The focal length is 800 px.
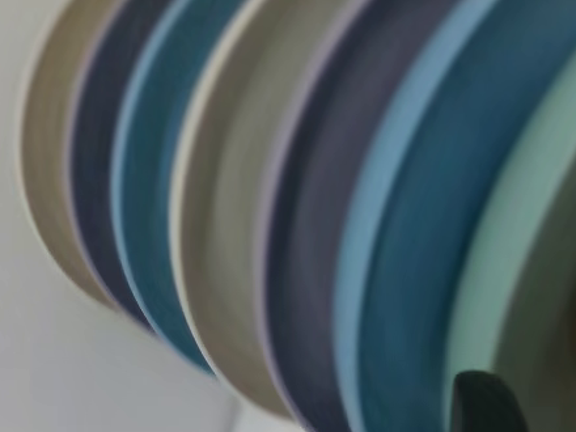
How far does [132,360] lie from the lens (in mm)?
483

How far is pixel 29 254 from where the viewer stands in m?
0.440

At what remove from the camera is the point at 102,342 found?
471 mm

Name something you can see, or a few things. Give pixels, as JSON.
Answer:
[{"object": "green plate", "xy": [567, 252]}]

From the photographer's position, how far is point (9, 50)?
16.31 inches

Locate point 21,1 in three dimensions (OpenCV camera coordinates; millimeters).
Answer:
(-132, -107, 412)

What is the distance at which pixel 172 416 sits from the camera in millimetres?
504

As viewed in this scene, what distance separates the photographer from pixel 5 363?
0.447m

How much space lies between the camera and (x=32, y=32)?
1.368 feet

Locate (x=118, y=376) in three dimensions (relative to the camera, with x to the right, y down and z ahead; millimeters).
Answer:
(-101, 96, 481)

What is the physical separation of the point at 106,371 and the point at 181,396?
0.172 feet

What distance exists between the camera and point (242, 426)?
51.1 cm

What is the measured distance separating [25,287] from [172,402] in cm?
12.0
